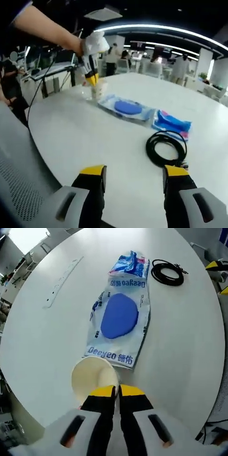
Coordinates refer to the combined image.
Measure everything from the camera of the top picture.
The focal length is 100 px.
Operator: From where this photo was taken, how far away is the pack at pixel (127, 108)? (in cm) Roughly is fine. Just the number.
Robot: 37
Operator: How much greater is the camera distance to the point at (106, 69) than to the cup at pixel (98, 89)? (in cm) Roughly is fine. Just the number.
Robot: 283
Operator: In the actual world, the cup at pixel (98, 89) is how far from the blue packet at pixel (173, 124)? (in cm) Roughly is fine. Just the number.
Robot: 30
Operator: From the viewpoint of this shot, is the blue packet at pixel (173, 124) under 50 centimeters away?
Robot: yes
